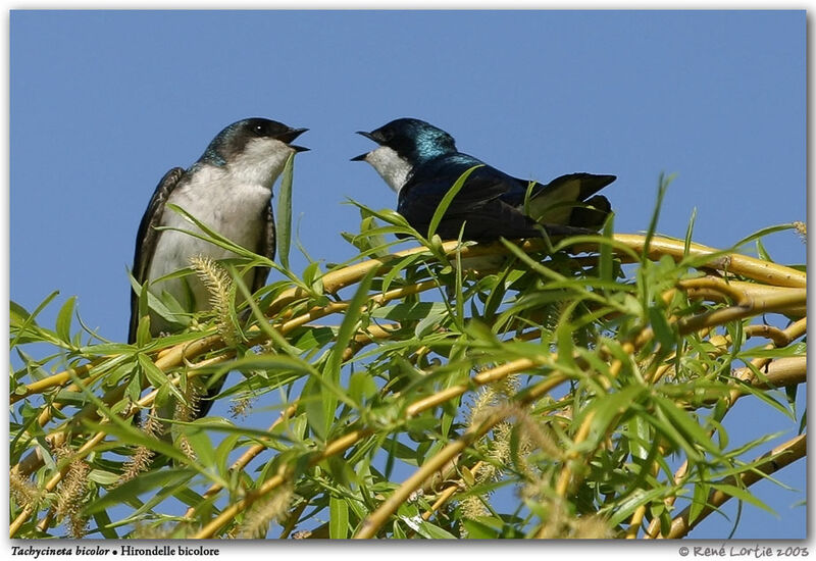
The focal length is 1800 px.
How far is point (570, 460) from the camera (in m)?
0.353
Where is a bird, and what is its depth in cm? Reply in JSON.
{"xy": [219, 209], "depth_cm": 66.2}
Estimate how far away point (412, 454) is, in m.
0.433
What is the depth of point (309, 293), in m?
0.432
